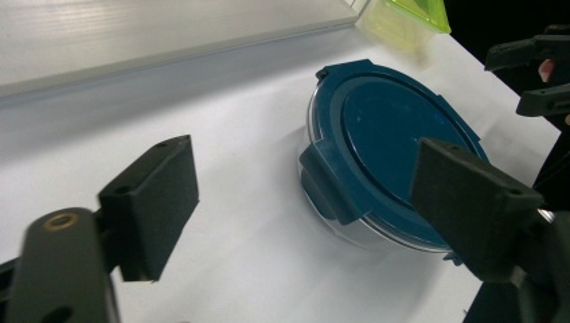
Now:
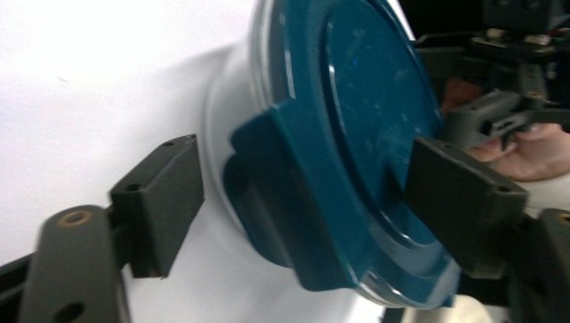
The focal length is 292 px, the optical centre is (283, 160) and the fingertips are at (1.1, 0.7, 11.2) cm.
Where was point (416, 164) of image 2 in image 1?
[422, 166]
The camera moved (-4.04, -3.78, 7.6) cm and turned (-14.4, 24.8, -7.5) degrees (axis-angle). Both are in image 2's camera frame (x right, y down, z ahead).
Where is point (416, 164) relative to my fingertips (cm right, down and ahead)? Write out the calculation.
Same point in image 1: (422, 166)
Lens distortion: small
Without the rotation = (422, 166) rotated by (14.4, -24.8, 7.5) degrees = (290, 102)
Parallax in x = 290 − 416 = -126 px
Pixels from centre = 290 − 283 = 7 px
Depth = (focal length × move right − pixels from centre × move ahead) ÷ parallax = (292 × (-4.04) − 7 × 7.6) ÷ (-126) = (-1179.68 − 53.2) ÷ (-126) = -1232.88 ÷ (-126) = 9.8 cm
Right of the camera = (x − centre x) × depth ÷ focal length = (416 − 283) × 9.8 ÷ 292 = 4.5 cm
Down from the camera = (y − centre y) × depth ÷ focal length = (164 − 160) × 9.8 ÷ 292 = 0.1 cm
From the fingertips = (right, down, depth) − fingertips = (4.5, 0.1, 9.8) − (1.1, 0.7, 11.2) = (3.4, -0.6, -1.4) cm
Would the fingertips close on that exact spot? maybe
